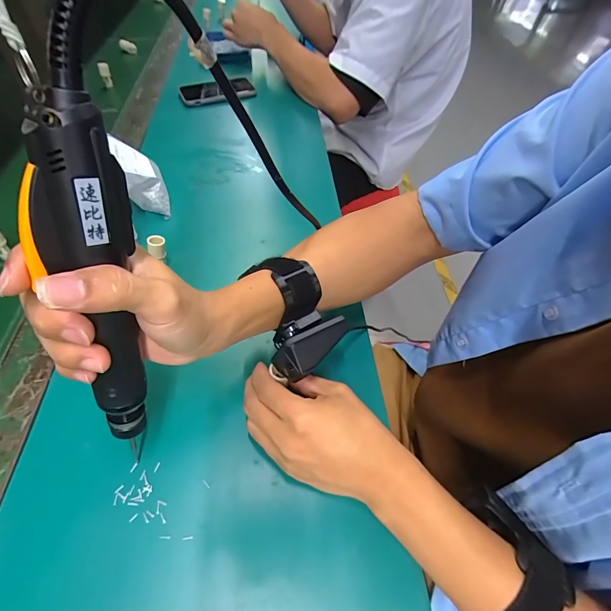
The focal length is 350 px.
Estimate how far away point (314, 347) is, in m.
0.266
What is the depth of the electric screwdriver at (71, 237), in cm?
19.2
